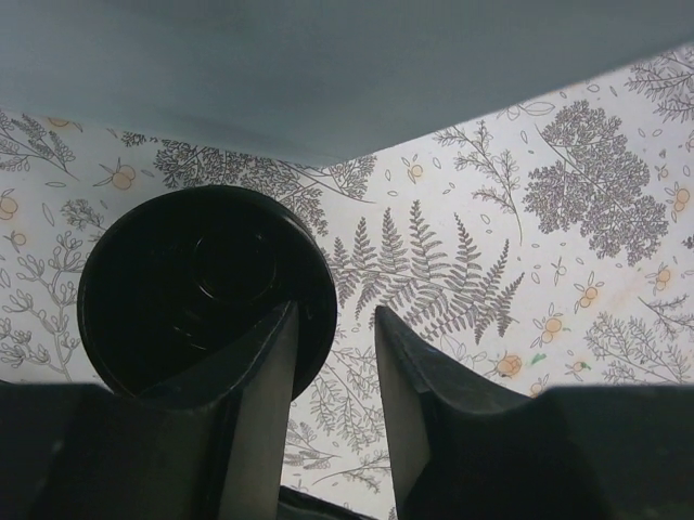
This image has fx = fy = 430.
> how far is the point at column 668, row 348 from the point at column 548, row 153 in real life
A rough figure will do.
19 cm
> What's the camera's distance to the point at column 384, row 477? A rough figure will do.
32 cm
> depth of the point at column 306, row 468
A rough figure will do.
31 cm
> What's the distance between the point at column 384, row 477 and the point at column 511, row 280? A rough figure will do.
18 cm
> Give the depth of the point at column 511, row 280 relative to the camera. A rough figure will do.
30 cm
